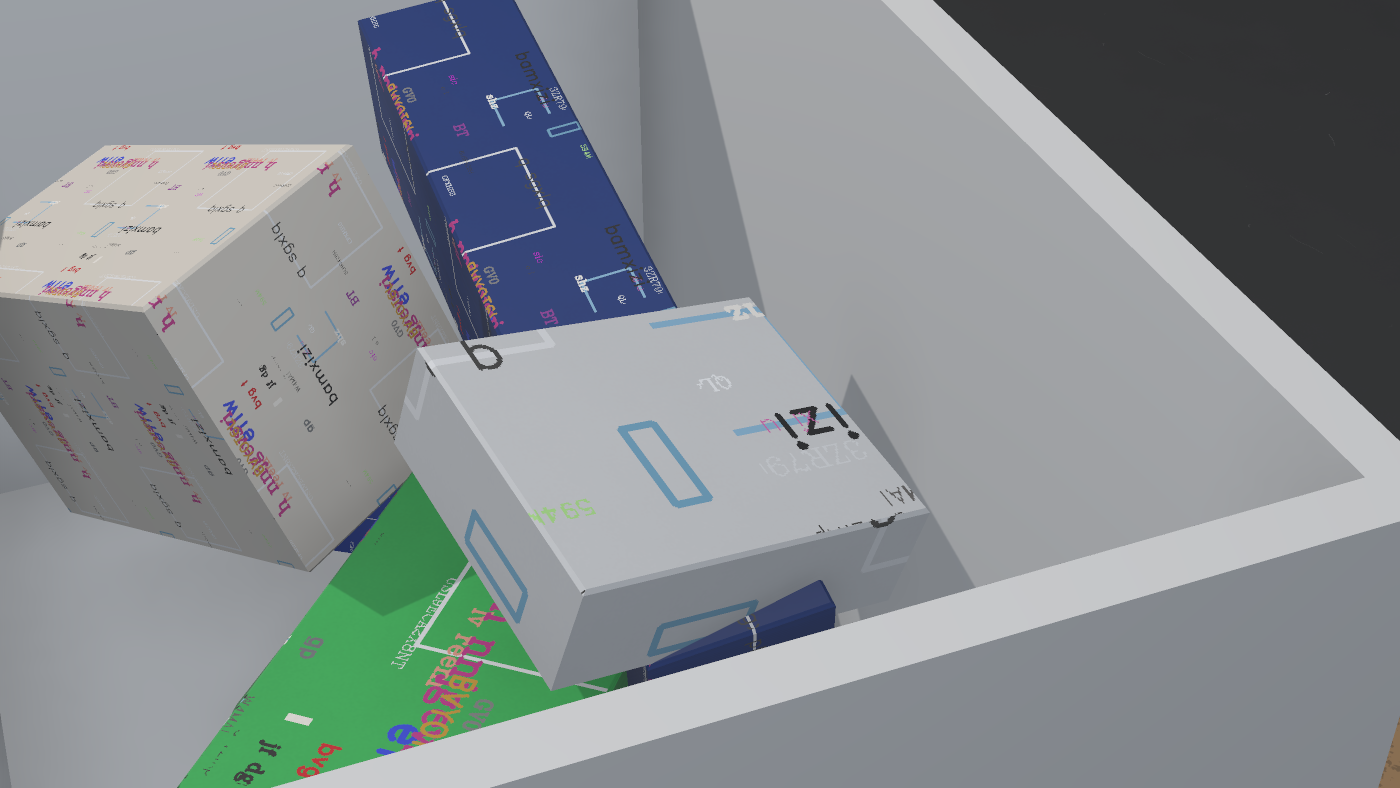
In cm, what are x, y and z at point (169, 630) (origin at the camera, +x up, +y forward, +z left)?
(-7.2, 61.0, 16.2)

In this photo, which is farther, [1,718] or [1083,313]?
[1,718]

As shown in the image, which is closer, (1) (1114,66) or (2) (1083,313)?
(2) (1083,313)

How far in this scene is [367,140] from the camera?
636 mm

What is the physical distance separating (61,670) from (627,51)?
26.2 cm

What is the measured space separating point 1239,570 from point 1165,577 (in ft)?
0.040

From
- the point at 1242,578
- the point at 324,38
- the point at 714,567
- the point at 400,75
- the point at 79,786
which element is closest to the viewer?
the point at 1242,578

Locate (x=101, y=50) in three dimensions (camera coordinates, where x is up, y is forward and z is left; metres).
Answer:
(0.101, 0.586, 0.175)

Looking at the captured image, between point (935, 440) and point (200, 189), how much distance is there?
18.7 centimetres

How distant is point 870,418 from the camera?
0.533 m

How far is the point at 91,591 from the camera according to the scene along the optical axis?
62.4cm

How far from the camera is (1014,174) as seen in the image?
42.3 centimetres

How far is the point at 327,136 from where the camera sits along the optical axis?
63.0cm

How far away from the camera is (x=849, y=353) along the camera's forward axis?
1.761 feet

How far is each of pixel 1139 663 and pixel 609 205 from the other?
0.198 m

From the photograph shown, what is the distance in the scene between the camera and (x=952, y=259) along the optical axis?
46.2 cm

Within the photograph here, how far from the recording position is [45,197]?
509 mm
